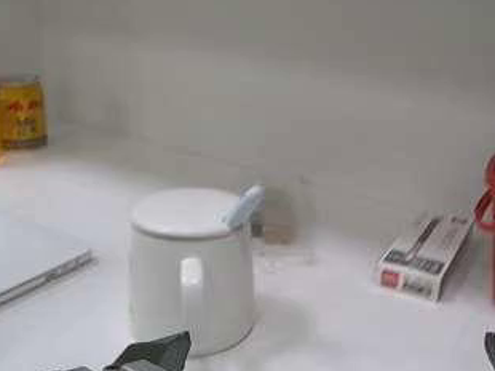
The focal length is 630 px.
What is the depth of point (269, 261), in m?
0.570
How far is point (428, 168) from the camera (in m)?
0.686
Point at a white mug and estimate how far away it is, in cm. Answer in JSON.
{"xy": [190, 280], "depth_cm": 38.6}
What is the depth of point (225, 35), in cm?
76.2
